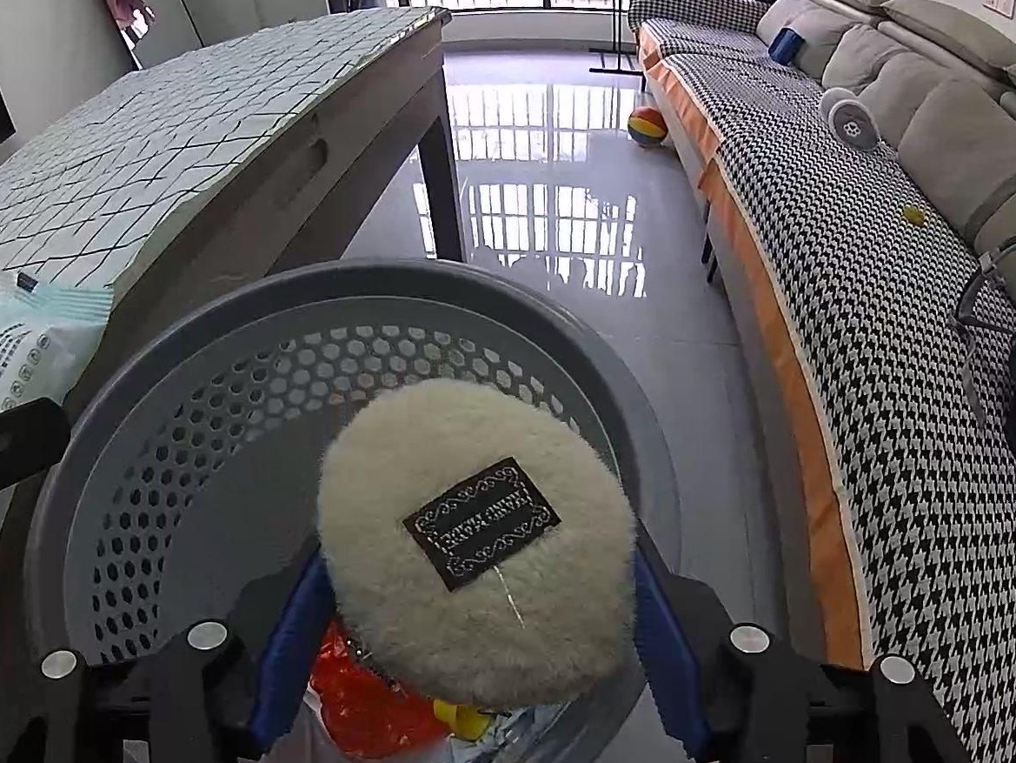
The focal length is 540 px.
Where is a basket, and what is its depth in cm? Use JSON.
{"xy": [200, 512], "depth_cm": 28.0}
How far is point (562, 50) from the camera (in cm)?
302.9
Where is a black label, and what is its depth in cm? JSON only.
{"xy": [478, 555], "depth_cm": 8.9}
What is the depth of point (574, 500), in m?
0.099
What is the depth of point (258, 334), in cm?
26.6
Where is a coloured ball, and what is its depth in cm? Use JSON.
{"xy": [649, 126], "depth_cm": 184.3}
